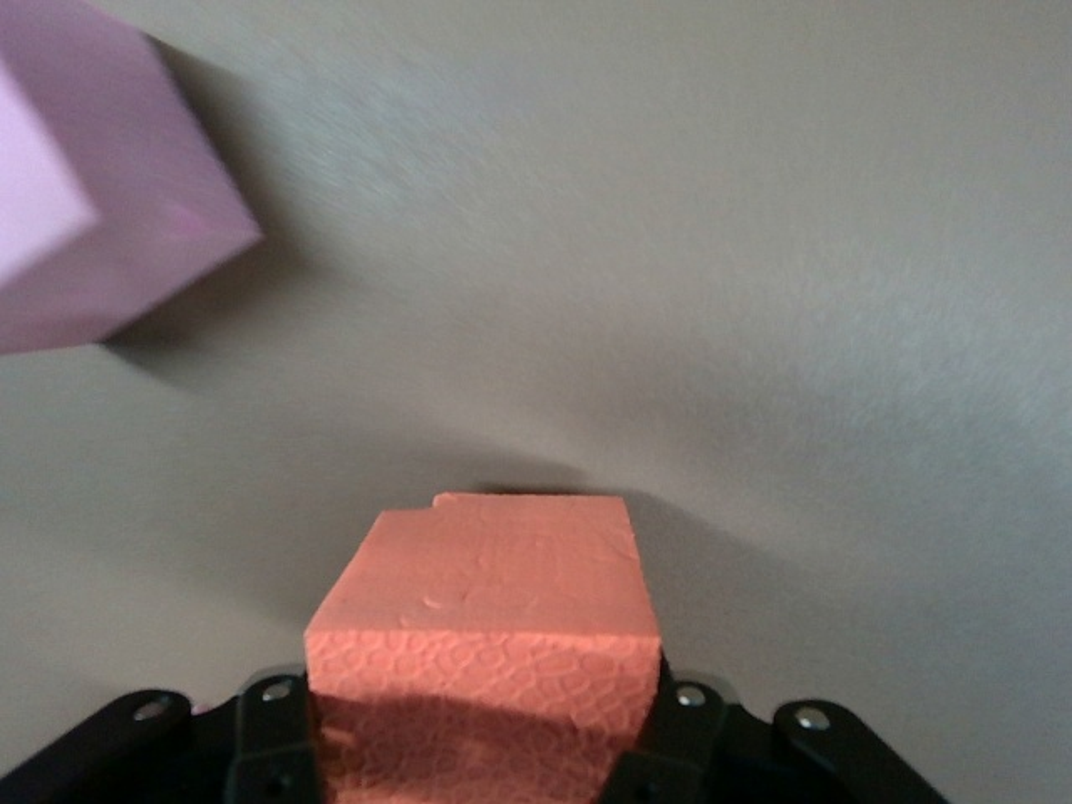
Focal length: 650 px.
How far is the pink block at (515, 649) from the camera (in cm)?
11.3
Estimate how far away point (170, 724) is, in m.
0.104
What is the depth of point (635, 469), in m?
0.182
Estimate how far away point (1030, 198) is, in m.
0.160
